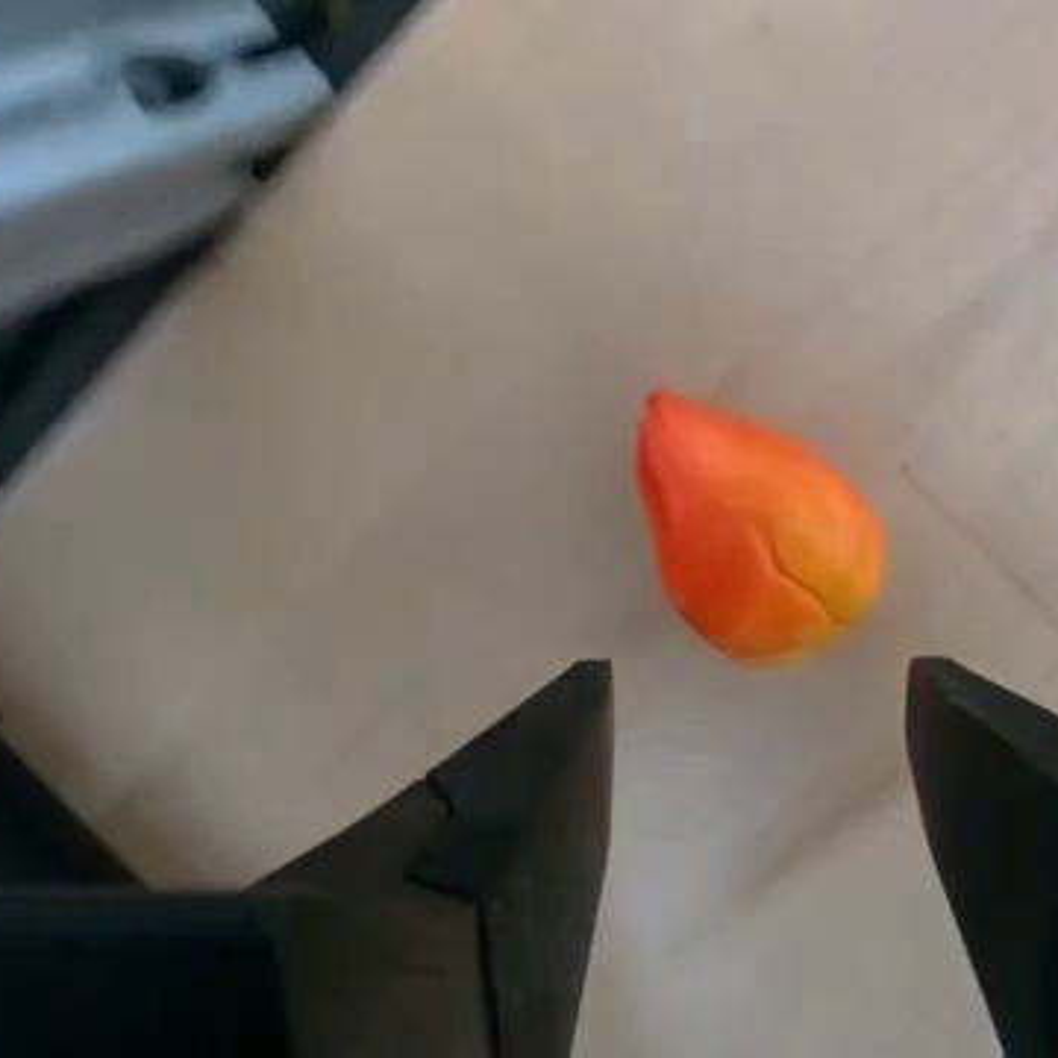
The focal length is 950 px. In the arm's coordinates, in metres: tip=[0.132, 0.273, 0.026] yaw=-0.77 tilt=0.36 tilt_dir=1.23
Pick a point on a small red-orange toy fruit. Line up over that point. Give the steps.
Small red-orange toy fruit: at (768, 530)
Going straight down, the gripper lands at: (769, 664)
Gap right in the image ≈ 0.001 m
Gap up in the image ≈ 0.019 m
Image right, in the arm's axes = (cos(yaw), sin(yaw)) = (cos(-0.77), sin(-0.77)) = (0.718, -0.696)
Image up, in the arm's axes = (-sin(yaw), cos(yaw)) = (0.696, 0.718)
Move = gap right × image right + gap up × image up = 0.001 × (0.718, -0.696) + 0.019 × (0.696, 0.718) = (0.014, 0.013) m
Target = tip + move = (0.132, 0.273) + (0.014, 0.013) = (0.146, 0.286) m
Length of the move = √(0.014² + 0.013²) = 0.019 m
Already lined up (within 0.02 m)? 0.019 < 0.02, so yes
